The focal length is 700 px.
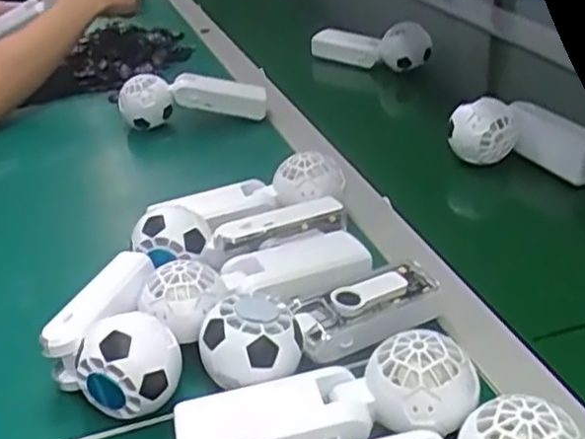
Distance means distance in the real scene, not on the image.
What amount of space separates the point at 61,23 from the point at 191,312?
0.631 m

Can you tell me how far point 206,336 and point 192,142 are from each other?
1.411 feet

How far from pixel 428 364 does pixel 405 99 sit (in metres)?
0.622

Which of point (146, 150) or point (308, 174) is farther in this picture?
point (146, 150)

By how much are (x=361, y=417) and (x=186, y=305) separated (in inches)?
5.52

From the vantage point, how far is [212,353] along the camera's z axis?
0.421 meters

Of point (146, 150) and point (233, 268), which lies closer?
point (233, 268)

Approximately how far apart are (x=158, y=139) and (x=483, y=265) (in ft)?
1.268

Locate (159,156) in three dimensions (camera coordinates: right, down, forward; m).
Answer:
(-0.155, -0.073, 0.808)

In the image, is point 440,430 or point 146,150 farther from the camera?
point 146,150

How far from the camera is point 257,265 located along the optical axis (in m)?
0.515

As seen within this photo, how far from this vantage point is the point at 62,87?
997 millimetres

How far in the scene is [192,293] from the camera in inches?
18.43

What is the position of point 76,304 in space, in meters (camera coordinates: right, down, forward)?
(-0.145, 0.057, 0.462)

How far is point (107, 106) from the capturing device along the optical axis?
936 mm

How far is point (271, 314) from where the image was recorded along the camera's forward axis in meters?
0.438

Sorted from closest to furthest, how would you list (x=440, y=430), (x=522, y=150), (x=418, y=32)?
(x=440, y=430) → (x=522, y=150) → (x=418, y=32)

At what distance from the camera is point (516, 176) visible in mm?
722

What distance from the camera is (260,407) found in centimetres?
39.8

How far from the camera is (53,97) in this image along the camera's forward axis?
3.239 ft

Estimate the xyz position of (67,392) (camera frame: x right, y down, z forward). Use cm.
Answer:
(-14.8, 11.4, 45.5)

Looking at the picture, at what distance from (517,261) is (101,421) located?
437 mm

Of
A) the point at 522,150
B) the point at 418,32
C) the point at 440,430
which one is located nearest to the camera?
the point at 440,430
